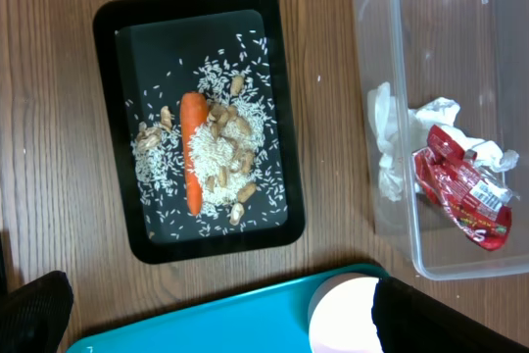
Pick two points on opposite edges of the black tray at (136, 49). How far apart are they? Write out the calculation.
Real size ≈ 20.0 cm
Edges: (112, 135), (290, 112)
Size in pixels = √((290 − 112)² + (135 − 112)²) = 179 px
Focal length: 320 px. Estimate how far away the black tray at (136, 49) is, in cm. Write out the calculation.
Depth = focal length × real size ÷ size in pixels = 320 × 20.0 ÷ 179 = 35.8 cm
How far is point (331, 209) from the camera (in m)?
0.374
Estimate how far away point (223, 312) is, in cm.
37.9
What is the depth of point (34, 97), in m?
0.355
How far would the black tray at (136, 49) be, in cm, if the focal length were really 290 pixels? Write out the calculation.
Depth = focal length × real size ÷ size in pixels = 290 × 20.0 ÷ 179 = 32.4 cm
